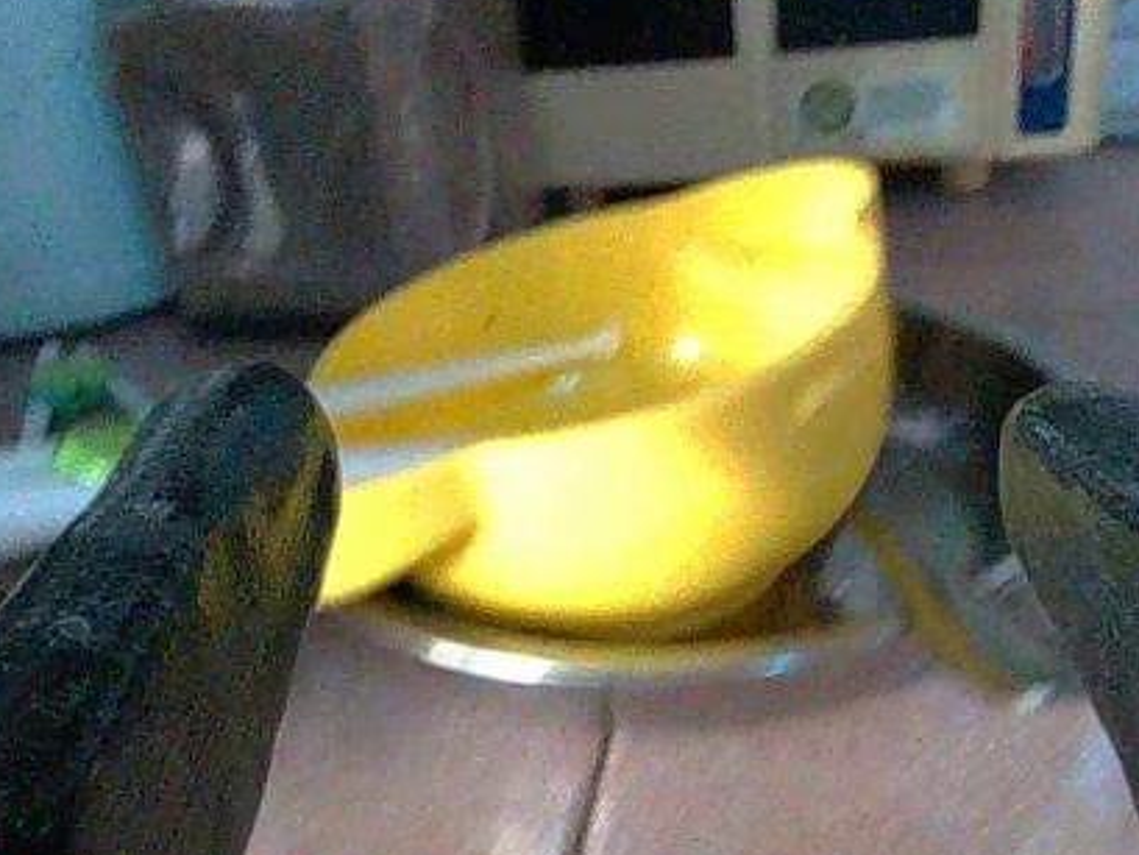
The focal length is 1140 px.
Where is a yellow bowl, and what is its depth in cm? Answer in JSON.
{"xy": [625, 494], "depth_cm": 17.3}
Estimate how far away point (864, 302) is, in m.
0.203
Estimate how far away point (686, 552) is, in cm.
18.0
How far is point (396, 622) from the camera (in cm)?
17.8
